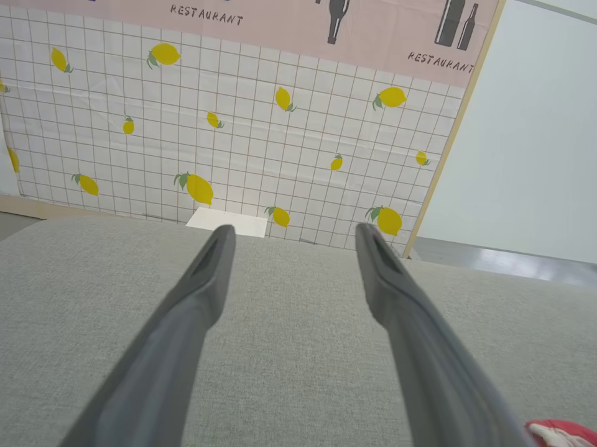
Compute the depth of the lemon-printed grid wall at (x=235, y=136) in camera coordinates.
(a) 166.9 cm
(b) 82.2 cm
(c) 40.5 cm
(b) 82.2 cm
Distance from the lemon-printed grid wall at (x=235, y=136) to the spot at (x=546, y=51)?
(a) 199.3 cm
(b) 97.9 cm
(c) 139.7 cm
(b) 97.9 cm
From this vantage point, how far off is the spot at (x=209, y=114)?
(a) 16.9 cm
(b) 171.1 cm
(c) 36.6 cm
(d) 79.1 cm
(d) 79.1 cm
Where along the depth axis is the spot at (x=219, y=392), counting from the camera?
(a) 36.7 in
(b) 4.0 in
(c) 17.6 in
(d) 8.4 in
(d) 8.4 in
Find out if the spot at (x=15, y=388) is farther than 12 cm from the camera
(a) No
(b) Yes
(b) Yes
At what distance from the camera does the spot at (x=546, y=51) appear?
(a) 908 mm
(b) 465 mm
(a) 908 mm
